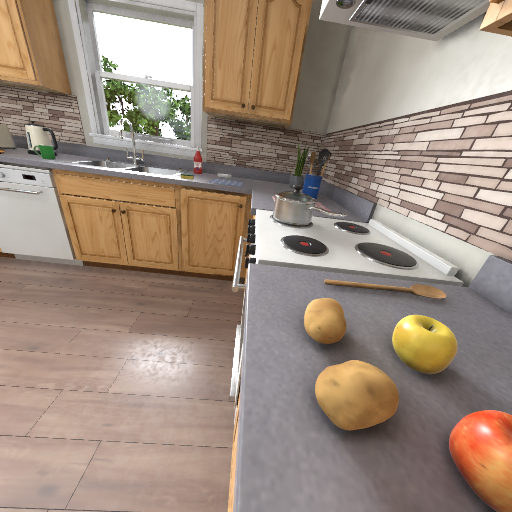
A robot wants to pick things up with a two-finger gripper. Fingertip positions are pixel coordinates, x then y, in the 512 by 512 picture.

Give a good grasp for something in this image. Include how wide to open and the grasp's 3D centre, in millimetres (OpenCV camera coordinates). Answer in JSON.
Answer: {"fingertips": [[331, 364], [382, 438]], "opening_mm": 83, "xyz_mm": [112, 162, 245]}

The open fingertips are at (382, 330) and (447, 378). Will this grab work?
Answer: No

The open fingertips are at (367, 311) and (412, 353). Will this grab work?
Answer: No

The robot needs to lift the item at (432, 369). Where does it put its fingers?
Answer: [[389, 323], [459, 365]]

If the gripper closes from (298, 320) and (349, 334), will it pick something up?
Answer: Yes

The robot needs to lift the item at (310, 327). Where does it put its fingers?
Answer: [[298, 312], [351, 335]]

